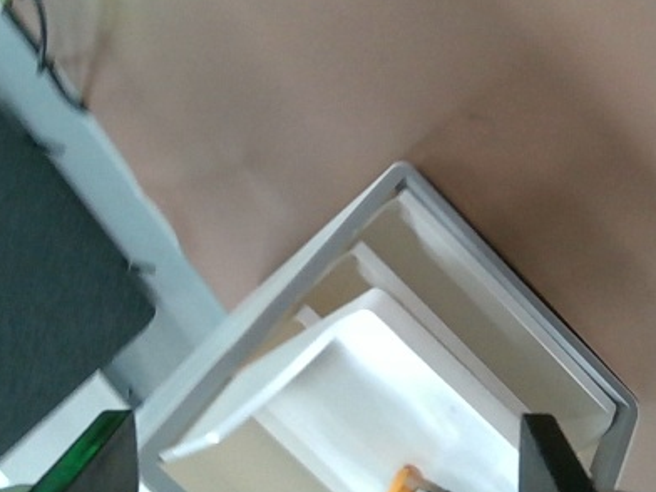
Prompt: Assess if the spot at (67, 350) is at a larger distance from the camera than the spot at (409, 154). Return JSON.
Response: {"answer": true}

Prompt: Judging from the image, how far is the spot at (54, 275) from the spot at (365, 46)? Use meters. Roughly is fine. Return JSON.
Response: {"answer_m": 2.62}

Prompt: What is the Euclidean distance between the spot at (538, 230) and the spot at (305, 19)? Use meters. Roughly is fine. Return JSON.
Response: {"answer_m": 0.23}

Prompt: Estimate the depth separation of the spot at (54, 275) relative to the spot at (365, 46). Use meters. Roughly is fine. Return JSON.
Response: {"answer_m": 2.33}

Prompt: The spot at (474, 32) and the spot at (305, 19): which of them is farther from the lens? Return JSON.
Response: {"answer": "spot at (305, 19)"}

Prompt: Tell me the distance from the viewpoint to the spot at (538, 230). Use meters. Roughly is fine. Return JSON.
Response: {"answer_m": 0.47}

